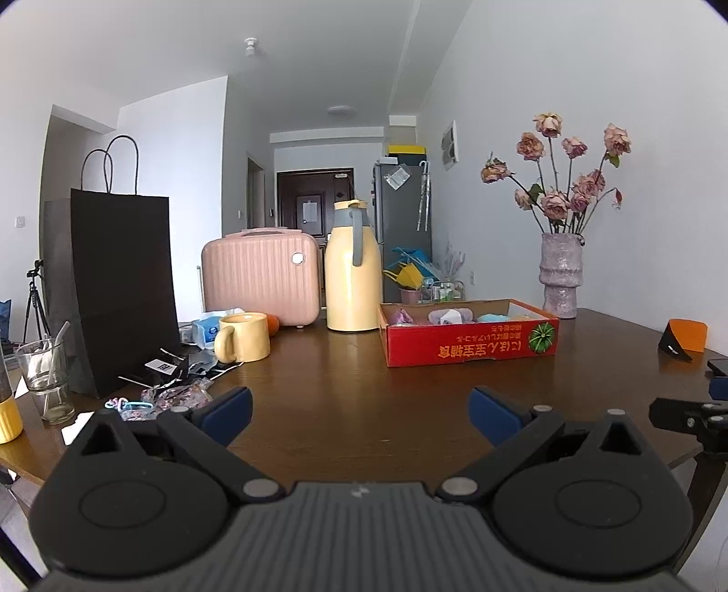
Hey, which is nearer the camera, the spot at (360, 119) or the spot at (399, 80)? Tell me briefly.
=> The spot at (399, 80).
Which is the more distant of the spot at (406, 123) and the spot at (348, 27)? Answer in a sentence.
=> The spot at (406, 123) sits farther back.
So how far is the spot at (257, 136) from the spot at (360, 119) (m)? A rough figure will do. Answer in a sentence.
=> It's about 1.4m.
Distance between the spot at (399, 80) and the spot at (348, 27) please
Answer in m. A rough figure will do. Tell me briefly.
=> Looks like 0.9m.
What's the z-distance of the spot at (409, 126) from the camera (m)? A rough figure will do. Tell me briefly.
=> Maybe 3.7m.
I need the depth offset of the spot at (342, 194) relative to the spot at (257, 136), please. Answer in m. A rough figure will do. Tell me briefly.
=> Approximately 1.1m.
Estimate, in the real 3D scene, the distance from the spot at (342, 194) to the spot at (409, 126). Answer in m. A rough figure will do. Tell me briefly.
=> approx 1.6m
